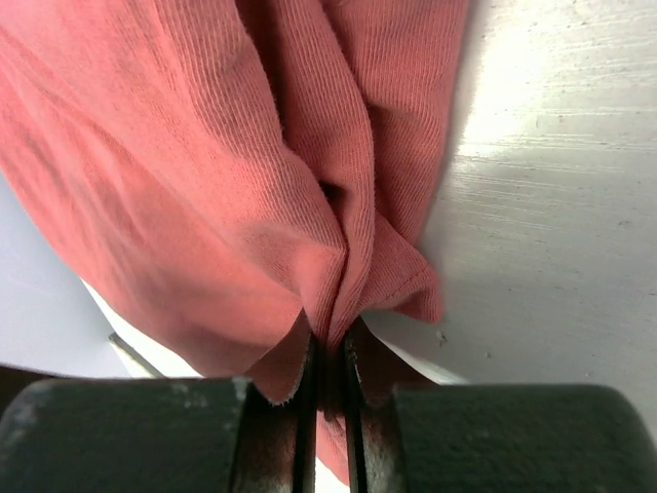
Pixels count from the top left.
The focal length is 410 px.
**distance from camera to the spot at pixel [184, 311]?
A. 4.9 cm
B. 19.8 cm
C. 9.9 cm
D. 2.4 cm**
B

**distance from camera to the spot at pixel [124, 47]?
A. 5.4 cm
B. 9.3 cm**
B

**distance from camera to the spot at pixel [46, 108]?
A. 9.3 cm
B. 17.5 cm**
B

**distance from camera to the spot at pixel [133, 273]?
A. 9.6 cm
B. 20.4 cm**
B

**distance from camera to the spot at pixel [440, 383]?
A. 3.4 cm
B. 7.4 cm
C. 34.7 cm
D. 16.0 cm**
A

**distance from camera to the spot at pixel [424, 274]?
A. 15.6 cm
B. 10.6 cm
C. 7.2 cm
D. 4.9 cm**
B

